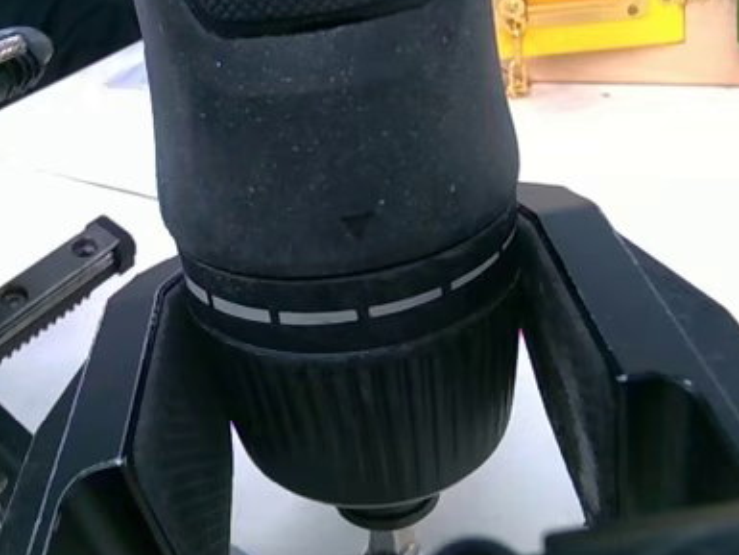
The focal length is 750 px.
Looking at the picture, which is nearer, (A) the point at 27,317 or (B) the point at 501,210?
(B) the point at 501,210

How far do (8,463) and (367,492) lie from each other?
80mm

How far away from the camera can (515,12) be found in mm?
375

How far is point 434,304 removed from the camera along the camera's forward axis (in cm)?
7.4

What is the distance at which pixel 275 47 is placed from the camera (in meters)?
0.062

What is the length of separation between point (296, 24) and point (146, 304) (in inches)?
1.38

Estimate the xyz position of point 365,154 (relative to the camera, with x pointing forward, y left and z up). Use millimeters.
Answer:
(66, 0, 11)

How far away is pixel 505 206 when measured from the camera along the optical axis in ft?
0.253

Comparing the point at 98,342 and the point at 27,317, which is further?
the point at 27,317

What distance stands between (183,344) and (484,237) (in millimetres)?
33

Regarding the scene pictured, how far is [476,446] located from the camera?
9.2 cm

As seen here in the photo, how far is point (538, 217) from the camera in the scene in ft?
0.272

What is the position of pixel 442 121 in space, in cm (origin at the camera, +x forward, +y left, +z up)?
(6.8, -0.7, 1.4)

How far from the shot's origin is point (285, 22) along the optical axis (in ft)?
0.201

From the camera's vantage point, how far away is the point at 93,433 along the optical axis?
0.208 feet

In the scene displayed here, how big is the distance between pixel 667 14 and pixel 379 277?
349mm

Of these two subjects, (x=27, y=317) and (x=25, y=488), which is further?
(x=27, y=317)

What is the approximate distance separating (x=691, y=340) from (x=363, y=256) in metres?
0.028

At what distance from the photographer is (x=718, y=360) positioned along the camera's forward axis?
0.214 ft

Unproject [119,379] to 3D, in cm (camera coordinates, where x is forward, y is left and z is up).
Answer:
(6.8, 2.3, -0.9)
